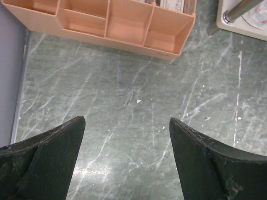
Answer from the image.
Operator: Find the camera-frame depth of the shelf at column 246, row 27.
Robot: about 355 millimeters
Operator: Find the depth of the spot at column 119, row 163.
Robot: about 363 millimeters
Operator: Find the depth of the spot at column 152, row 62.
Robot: about 385 millimeters
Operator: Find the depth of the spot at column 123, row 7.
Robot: about 316 millimeters
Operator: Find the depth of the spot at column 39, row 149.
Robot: about 76 millimeters
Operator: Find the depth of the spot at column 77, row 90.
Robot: about 355 millimeters
